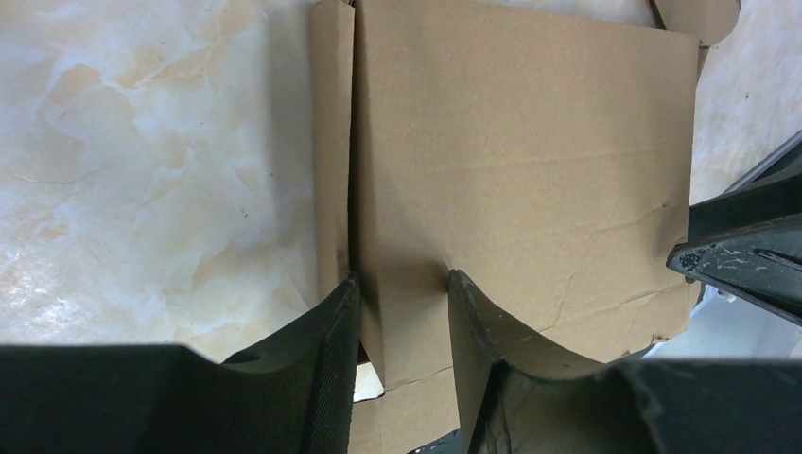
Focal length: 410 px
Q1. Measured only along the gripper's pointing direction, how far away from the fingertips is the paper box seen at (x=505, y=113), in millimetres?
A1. approximately 48 millimetres

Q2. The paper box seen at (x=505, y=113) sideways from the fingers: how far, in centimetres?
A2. 3.6 centimetres to the right

